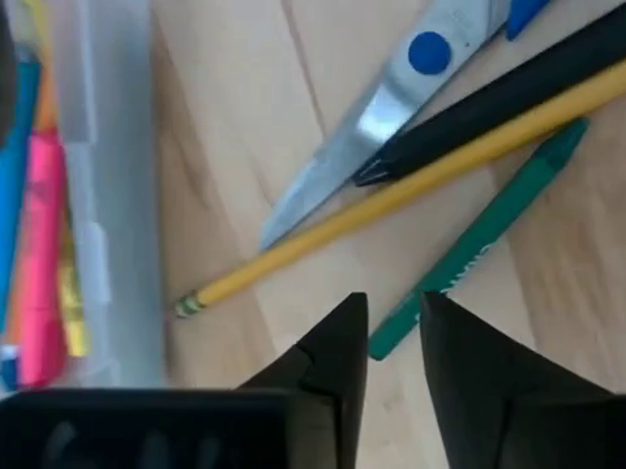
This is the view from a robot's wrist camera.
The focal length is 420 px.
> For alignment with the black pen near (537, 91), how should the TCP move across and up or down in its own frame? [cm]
To line the gripper up with the black pen near (537, 91) in its own frame, it should move 3 cm right and 5 cm up.
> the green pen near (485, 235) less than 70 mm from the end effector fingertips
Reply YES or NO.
YES
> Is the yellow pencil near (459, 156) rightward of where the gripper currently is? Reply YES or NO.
YES
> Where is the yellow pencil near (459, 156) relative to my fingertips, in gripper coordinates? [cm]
The fingertips will meet the yellow pencil near (459, 156) after a gripper-frame move of 2 cm right, 4 cm up and 2 cm forward.
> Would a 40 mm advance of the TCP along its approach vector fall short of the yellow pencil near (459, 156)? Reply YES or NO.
NO
